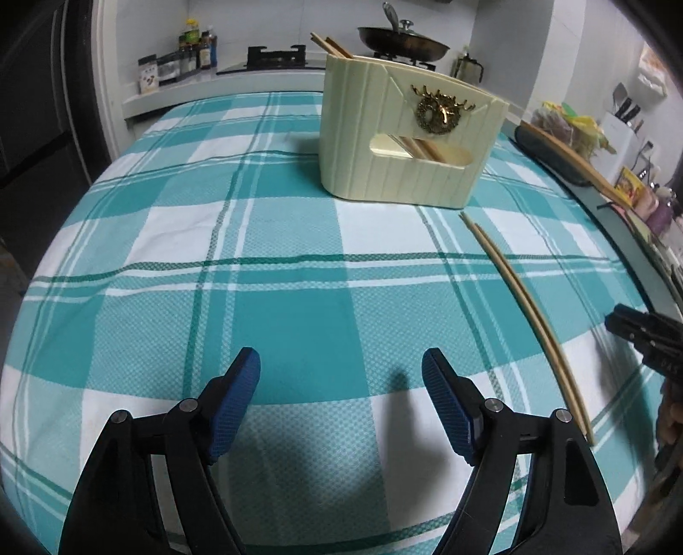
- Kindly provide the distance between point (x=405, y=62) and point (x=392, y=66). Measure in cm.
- Roughly 79.8 cm in a straight line.
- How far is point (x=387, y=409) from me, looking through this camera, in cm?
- About 12.3 cm from the camera.
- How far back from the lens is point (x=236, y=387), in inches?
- It's about 3.4 in away.
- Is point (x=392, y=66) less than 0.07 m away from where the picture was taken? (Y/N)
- N
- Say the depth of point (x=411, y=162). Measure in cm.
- Point (x=411, y=162) sits about 20.2 cm away.
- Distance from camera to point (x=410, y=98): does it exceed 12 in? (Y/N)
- N
